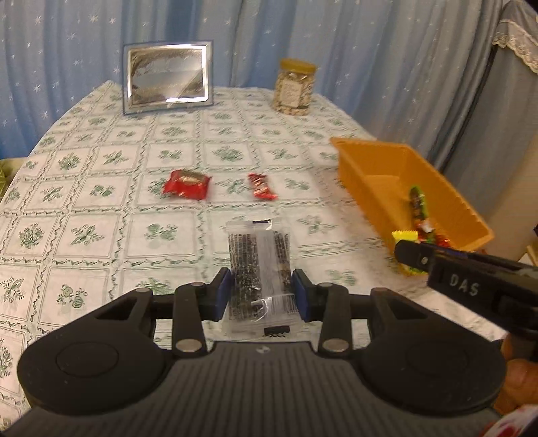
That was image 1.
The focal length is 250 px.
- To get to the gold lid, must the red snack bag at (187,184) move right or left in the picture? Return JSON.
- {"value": "right"}
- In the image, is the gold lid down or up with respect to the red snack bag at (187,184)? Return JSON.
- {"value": "up"}
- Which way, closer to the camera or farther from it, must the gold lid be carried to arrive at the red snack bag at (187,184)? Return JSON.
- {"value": "closer"}
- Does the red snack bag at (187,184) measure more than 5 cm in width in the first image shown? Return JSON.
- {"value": false}
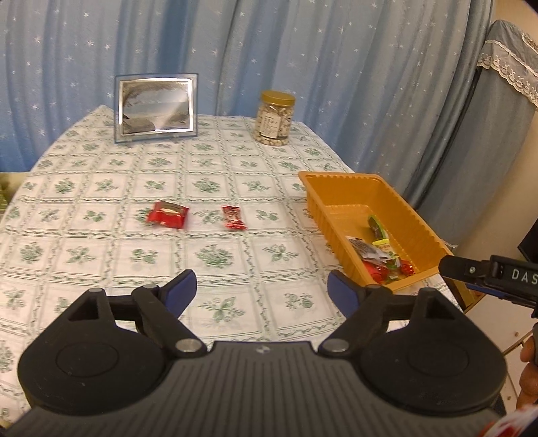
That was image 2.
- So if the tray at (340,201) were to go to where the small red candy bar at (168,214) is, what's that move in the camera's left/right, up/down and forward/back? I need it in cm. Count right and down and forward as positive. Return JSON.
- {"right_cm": -30.7, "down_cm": 2.7, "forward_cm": -14.2}
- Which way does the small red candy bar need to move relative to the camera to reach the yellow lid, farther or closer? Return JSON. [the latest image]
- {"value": "farther"}
